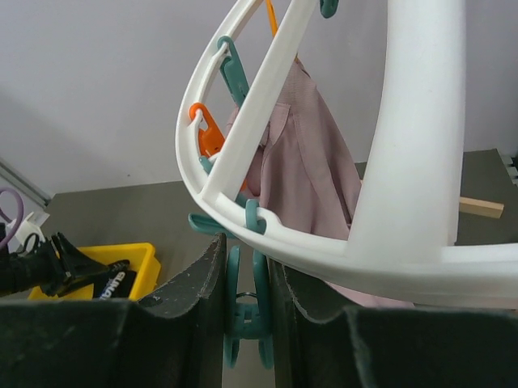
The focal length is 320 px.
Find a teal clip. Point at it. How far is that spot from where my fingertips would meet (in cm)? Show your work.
Where the fingertips would meet: pixel (250, 239), depth ≈ 14.9 cm
Teal clip: pixel (231, 69), depth ≈ 22.8 cm
Ahead = object depth − fingertip depth = 22.8 − 14.9 = 7.9 cm
Right of the fingertips ≈ -1.6 cm
Down from the fingertips ≈ -11.2 cm
Total distance = √(ahead² + right² + down²) = √(7.9² + (-1.6)² + (-11.2)²) = 13.8 cm
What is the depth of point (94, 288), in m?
0.614
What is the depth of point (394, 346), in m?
0.031
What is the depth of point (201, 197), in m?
0.132
